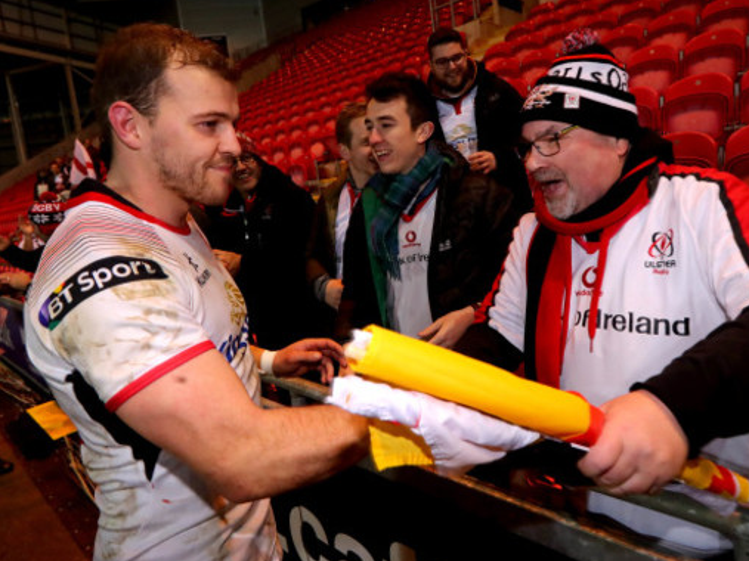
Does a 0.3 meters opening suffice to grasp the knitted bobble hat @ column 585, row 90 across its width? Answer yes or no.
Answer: Yes
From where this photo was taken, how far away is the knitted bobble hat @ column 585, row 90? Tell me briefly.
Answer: Roughly 0.982 meters.
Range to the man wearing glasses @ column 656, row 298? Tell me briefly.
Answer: Maybe 0.910 meters.
